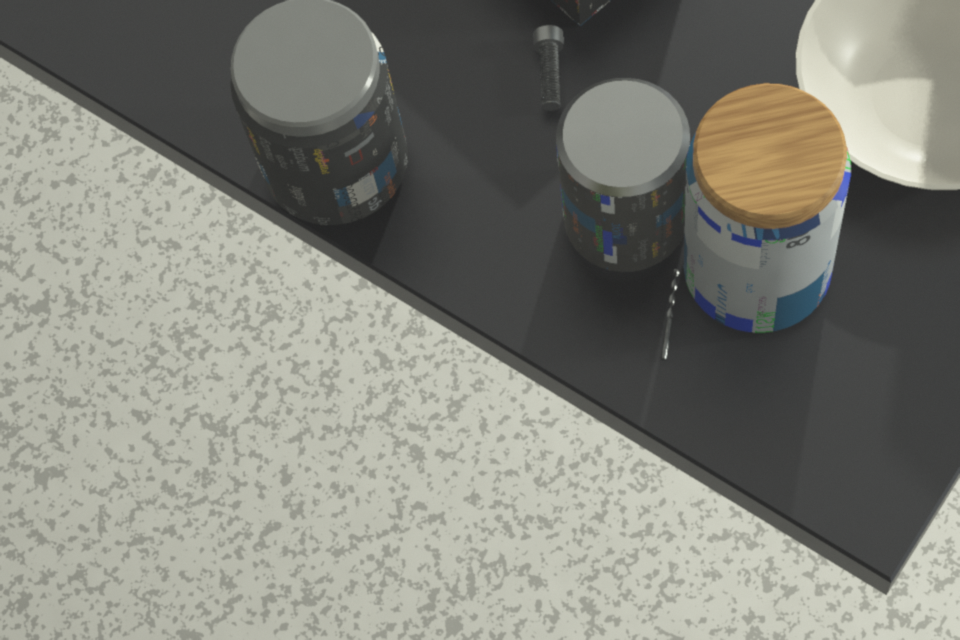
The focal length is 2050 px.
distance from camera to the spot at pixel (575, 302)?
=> About 121.3 cm.
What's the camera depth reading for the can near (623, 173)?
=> Its depth is about 112.1 cm.
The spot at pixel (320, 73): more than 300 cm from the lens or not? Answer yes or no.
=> No
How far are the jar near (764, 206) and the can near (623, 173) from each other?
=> Just about 9.5 cm.
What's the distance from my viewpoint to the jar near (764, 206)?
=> The depth is 105.8 cm.
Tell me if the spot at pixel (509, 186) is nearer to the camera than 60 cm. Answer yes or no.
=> No
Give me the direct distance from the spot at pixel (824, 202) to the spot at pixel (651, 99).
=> Somewhere around 12.8 cm.
